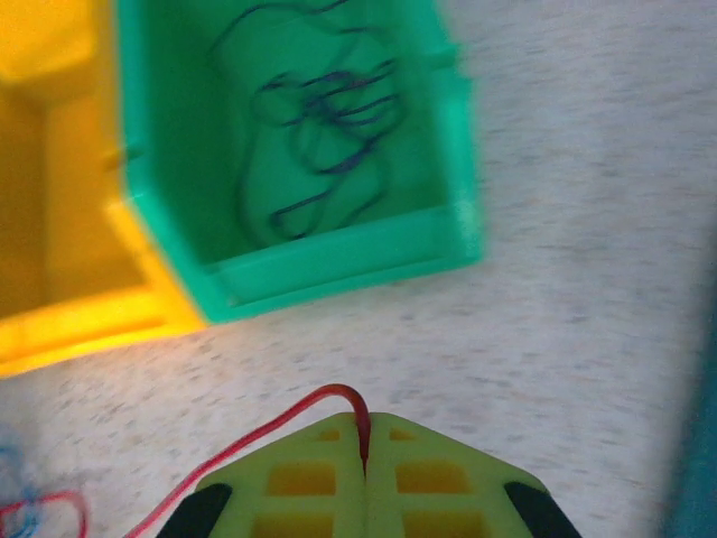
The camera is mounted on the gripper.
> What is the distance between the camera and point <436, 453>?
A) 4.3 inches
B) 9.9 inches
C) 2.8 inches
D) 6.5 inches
C
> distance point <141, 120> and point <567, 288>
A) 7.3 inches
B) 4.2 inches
A
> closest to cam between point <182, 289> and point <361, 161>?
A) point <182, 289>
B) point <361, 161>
A
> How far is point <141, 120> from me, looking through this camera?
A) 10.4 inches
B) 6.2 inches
B
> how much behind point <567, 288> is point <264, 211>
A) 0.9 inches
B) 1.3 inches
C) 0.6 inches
B
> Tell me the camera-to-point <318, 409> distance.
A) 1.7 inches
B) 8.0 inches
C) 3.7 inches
B
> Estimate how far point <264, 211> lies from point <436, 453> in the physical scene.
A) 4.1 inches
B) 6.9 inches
B
